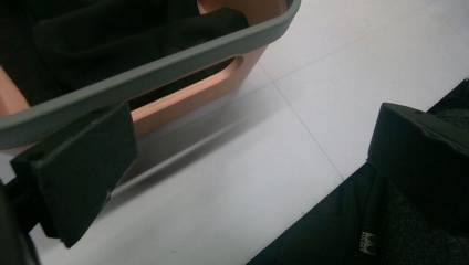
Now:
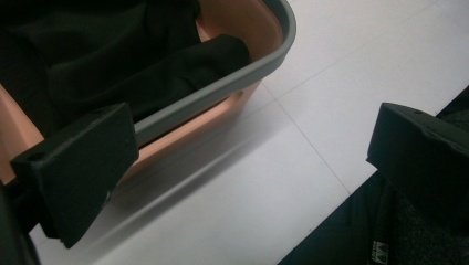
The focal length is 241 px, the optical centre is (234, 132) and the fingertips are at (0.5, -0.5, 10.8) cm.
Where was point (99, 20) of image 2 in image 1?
out of view
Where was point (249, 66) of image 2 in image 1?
[251, 28]
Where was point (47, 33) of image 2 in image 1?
out of view
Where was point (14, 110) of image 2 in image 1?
out of view
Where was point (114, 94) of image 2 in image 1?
[107, 52]
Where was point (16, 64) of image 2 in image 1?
out of view
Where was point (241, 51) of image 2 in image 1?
[241, 23]
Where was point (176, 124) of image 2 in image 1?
[173, 79]
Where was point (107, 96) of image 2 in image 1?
[99, 53]
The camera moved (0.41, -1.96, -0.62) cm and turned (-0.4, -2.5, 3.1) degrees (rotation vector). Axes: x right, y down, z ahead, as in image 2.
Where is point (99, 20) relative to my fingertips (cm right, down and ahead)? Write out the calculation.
Match in image 1: out of view, so can't triangulate
Depth by eye: about 17.0 cm
Right of the camera: about -9.6 cm
Down from the camera: about -8.1 cm
Offset = (right, down, depth) - fingertips = (-9.6, -8.1, 17.0) - (0.5, -0.5, 10.8) = (-10.1, -7.6, 6.2) cm
Between the fingers? no
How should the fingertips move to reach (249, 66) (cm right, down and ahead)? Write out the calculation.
Match in image 1: (251, 28)
Lens distortion: small
With the camera's turn undone = (251, 28) rotated by (0.4, 2.5, -3.1) degrees = (256, 25)
Parallax in y = 25 - 66 = -41 px
Pixels from centre = 25 - 132 = -107 px
Depth = (focal length * move down - pixels from centre * move ahead) / parallax = (241 * (-1.96) - (-107) * (-0.62)) / (-41) = (-472.36 - 66.34) / (-41) = -538.7 / (-41) = 13.1 cm
Right of the camera = (x - centre x) * depth / focal length = (249 - 234) * 13.1 / 241 = 0.8 cm
Down from the camera = (y - centre y) * depth / focal length = (66 - 132) * 13.1 / 241 = -3.6 cm
Offset = (right, down, depth) - fingertips = (0.8, -3.6, 13.1) - (0.5, -0.5, 10.8) = (0.3, -3.1, 2.3) cm
Between the fingers? no
